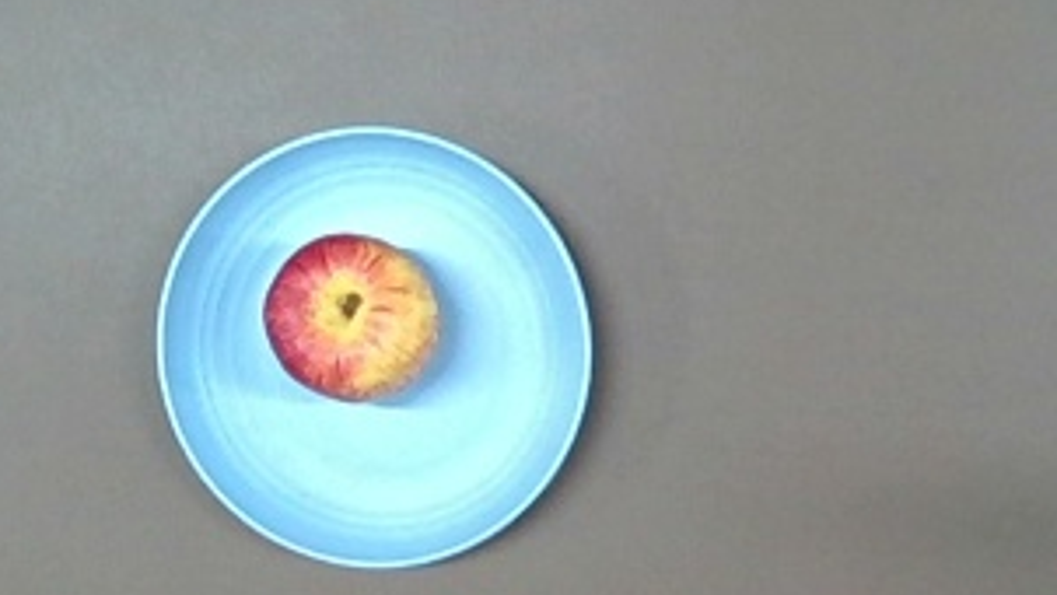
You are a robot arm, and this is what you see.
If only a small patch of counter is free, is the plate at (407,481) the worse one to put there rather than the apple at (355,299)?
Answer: Yes.
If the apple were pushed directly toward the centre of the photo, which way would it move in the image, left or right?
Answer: Right.
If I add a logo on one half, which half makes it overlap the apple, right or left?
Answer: Left.
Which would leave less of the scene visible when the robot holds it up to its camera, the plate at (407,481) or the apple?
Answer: The plate.
